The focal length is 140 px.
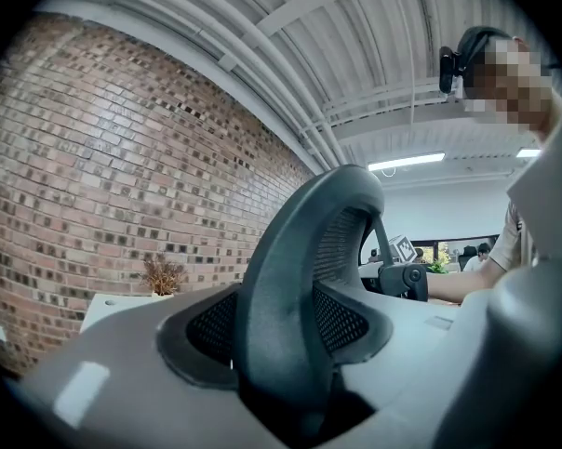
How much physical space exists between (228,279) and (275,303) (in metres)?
1.038

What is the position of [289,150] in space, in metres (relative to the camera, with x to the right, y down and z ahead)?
(0.120, -0.981, 1.704)

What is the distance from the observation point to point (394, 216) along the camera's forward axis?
265.2 centimetres

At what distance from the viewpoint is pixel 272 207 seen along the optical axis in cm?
139.0

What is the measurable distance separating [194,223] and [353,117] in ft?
6.728

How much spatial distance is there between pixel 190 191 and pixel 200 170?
16.0 cm

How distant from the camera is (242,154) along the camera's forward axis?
1090 millimetres

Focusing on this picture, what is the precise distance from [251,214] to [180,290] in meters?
0.770

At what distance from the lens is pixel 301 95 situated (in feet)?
4.468

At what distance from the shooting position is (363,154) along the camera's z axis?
2.404 meters

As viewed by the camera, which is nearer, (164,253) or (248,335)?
(248,335)

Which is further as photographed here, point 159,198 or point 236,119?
point 236,119

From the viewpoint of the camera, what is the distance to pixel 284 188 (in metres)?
1.574

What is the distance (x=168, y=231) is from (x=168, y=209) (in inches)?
4.98

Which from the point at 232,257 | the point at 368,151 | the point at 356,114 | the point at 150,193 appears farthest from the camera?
the point at 368,151

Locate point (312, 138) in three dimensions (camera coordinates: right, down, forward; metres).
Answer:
(0.481, -1.300, 1.897)

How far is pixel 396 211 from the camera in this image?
262.9 cm

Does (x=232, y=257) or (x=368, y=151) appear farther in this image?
(x=368, y=151)

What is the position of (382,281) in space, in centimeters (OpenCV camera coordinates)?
(18.3, 10.4, 21.3)

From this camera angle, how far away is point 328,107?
145.6 cm

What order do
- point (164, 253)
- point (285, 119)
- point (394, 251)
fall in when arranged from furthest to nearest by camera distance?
point (285, 119) > point (164, 253) > point (394, 251)

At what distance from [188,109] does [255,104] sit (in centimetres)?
78.1

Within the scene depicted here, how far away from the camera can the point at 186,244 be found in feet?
2.436
